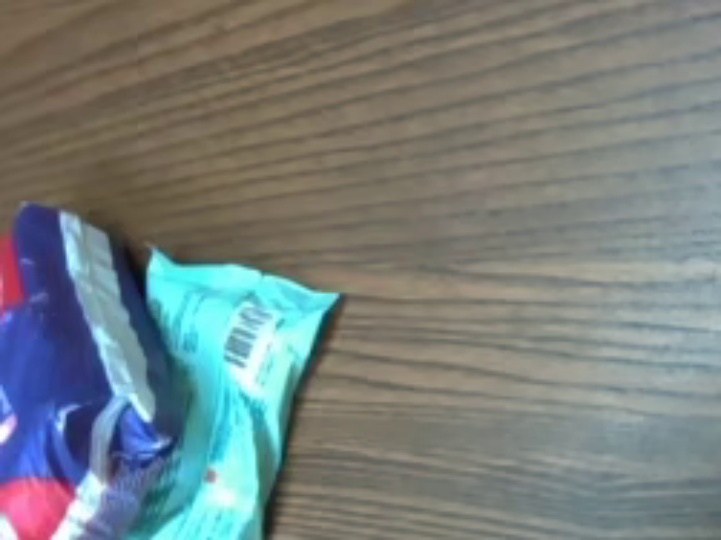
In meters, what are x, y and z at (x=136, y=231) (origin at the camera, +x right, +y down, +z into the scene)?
(-0.096, -0.016, 0.411)

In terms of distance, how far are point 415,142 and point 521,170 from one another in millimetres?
44

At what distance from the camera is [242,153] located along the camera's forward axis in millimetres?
390

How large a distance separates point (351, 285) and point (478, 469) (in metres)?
0.086

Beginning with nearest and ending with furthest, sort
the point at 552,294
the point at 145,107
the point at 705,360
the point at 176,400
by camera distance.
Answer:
the point at 705,360
the point at 552,294
the point at 176,400
the point at 145,107

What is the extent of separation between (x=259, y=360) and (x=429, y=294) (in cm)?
6.9

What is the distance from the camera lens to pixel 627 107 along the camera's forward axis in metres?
0.323

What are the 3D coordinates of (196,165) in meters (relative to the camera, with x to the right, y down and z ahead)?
(-0.068, -0.043, 0.400)

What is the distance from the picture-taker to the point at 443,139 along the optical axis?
352 millimetres

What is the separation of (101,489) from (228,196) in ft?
0.429

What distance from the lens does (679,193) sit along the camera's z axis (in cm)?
31.2

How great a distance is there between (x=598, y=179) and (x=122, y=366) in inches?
7.20

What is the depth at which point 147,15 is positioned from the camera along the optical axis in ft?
1.367

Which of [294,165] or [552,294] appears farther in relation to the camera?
[294,165]

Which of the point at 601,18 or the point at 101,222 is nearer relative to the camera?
the point at 601,18

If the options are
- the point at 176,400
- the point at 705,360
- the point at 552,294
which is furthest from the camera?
the point at 176,400

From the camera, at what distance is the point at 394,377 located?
353 mm

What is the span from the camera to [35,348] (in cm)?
34.0

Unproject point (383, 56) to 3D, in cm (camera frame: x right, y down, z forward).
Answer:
(1.0, -8.1, 36.5)

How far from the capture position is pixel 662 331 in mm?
311

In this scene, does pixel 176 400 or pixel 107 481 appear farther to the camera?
pixel 176 400

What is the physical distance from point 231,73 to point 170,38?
1.40 inches

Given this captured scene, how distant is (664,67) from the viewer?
31.8cm
